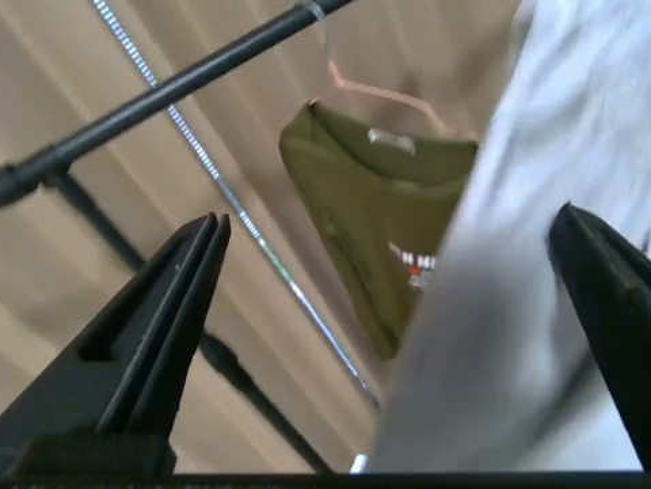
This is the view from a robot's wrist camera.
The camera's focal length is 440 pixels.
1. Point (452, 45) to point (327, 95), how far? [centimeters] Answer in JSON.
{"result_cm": 21.7}
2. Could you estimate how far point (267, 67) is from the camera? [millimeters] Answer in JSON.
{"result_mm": 608}
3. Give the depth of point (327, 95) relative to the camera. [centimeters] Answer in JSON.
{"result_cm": 65.3}
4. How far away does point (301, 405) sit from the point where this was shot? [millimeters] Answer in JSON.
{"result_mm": 926}
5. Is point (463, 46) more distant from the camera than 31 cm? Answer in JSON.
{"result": true}
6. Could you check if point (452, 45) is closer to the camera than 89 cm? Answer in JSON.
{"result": true}
